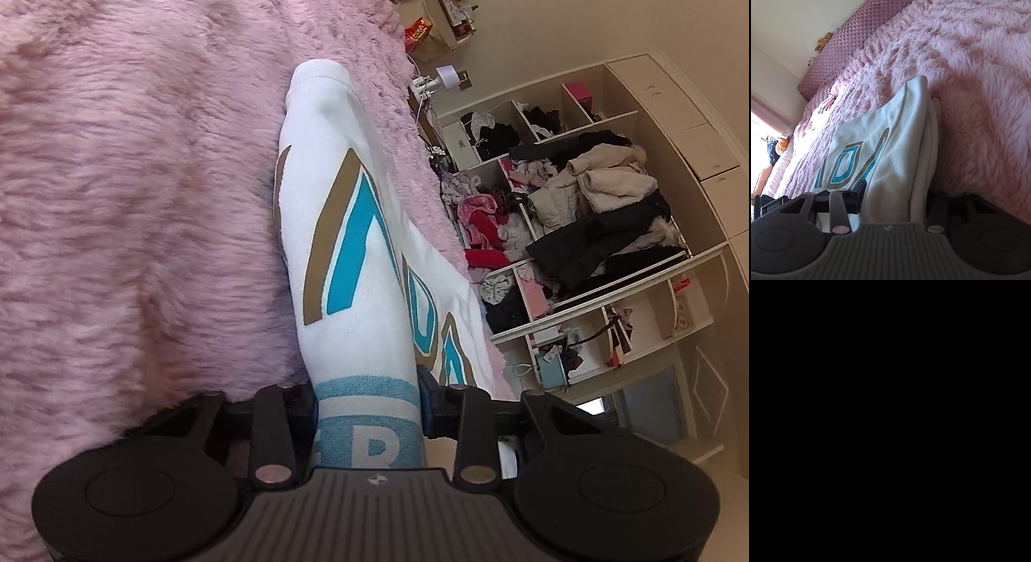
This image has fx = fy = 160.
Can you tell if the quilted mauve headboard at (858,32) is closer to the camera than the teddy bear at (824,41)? yes
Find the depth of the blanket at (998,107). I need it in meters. It's 0.11 m away.
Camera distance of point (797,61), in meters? Roughly 2.00 m.
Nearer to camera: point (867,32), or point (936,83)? It's point (936,83).
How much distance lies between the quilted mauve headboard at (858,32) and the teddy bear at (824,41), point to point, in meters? roughly 0.59 m
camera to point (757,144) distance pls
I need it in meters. About 1.91 m from the camera.
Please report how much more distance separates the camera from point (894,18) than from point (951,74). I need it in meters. That's about 1.05 m.
